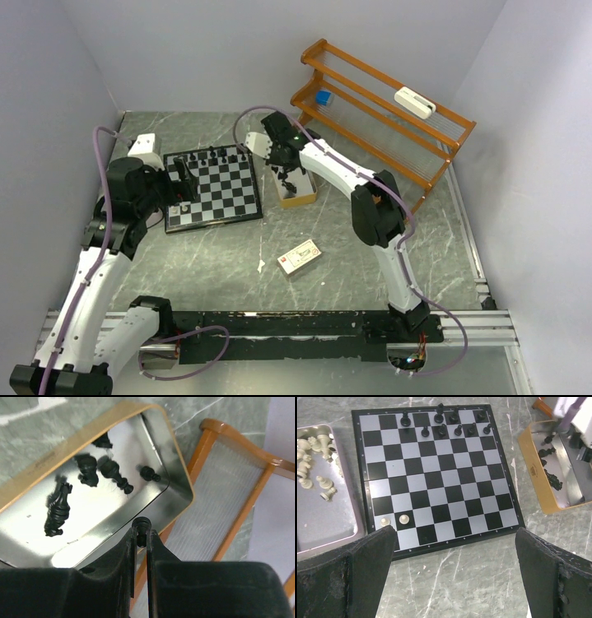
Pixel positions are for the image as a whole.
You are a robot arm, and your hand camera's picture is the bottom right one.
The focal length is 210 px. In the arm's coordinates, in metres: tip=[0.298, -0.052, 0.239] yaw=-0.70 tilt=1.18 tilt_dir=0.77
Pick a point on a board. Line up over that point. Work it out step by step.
Board: pixel (438, 480)
Going straight down, the gripper lands at: (430, 549)
Gap right in the image ≈ 0.008 m
Gap up in the image ≈ 0.126 m
Image right, in the arm's axes = (cos(yaw), sin(yaw)) = (cos(-0.70), sin(-0.70)) = (0.765, -0.644)
Image up, in the arm's axes = (-sin(yaw), cos(yaw)) = (0.644, 0.765)
Move = gap right × image right + gap up × image up = 0.008 × (0.765, -0.644) + 0.126 × (0.644, 0.765) = (0.087, 0.091) m
Target = tip + move = (0.298, -0.052) + (0.087, 0.091) = (0.385, 0.039) m
Distance to move = √(0.087² + 0.091²) = 0.126 m
Lined up to begin with (within 0.02 m)? 0.126 ≥ 0.02, so no
